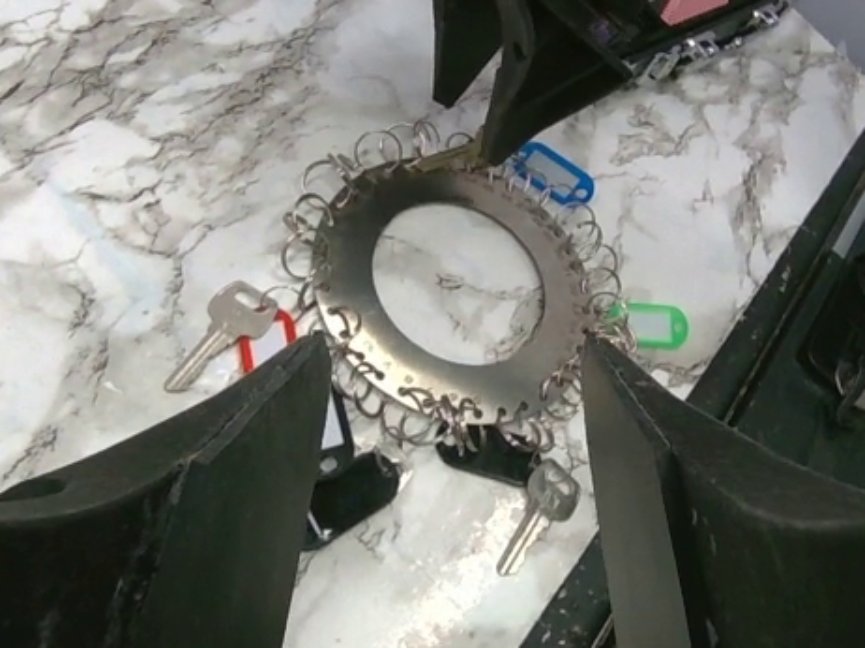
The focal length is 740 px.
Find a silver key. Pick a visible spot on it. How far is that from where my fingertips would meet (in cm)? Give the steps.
Where the fingertips would meet: pixel (454, 356), depth ≈ 14.9 cm
Silver key: pixel (242, 311), depth ≈ 29.4 cm
Ahead = object depth − fingertip depth = 29.4 − 14.9 = 14.5 cm
Right of the fingertips ≈ -9.2 cm
Down from the fingertips ≈ 0.1 cm
Straight-line distance = √(ahead² + right² + down²) = √(14.5² + (-9.2)² + 0.1²) = 17.2 cm
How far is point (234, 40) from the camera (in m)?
0.362
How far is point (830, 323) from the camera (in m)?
0.439
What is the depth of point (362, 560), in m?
0.267
